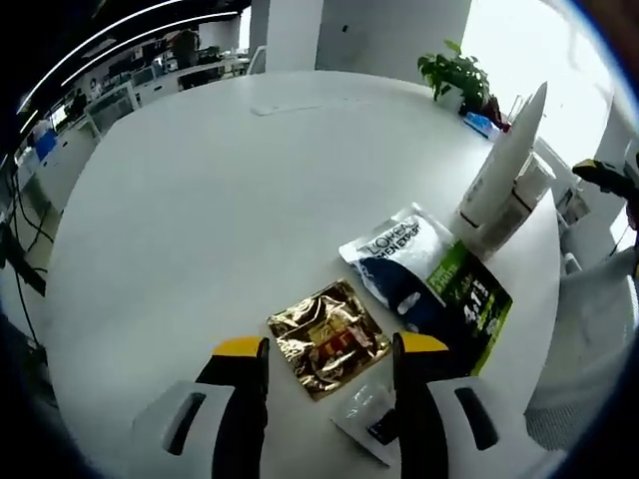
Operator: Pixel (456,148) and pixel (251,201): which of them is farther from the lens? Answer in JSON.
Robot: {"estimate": "pixel (456,148)"}
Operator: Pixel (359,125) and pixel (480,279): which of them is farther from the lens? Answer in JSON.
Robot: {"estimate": "pixel (359,125)"}
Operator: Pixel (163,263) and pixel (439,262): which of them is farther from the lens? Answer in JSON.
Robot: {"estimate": "pixel (439,262)"}
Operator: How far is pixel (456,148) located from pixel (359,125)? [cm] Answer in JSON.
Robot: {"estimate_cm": 22.9}
